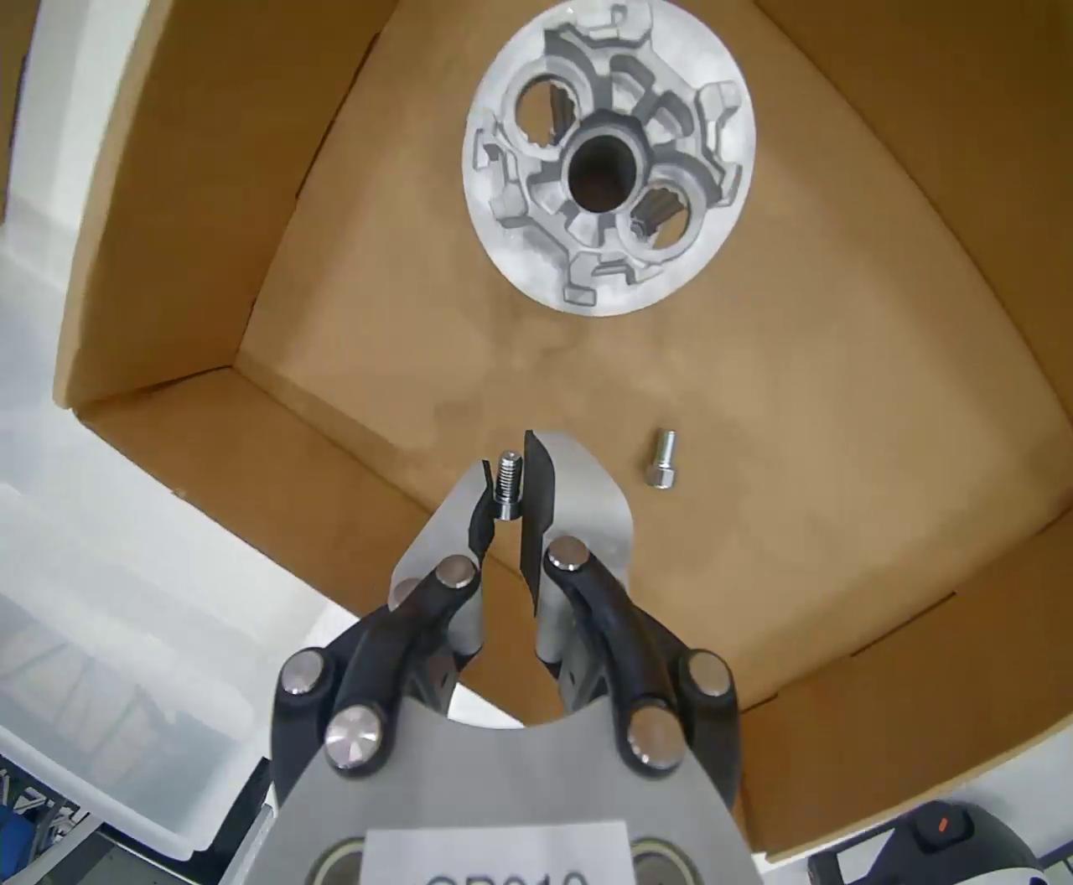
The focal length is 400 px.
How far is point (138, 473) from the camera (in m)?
0.211
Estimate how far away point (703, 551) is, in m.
0.181
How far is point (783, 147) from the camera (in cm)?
12.2
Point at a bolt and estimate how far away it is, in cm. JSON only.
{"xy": [660, 471], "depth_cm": 16.2}
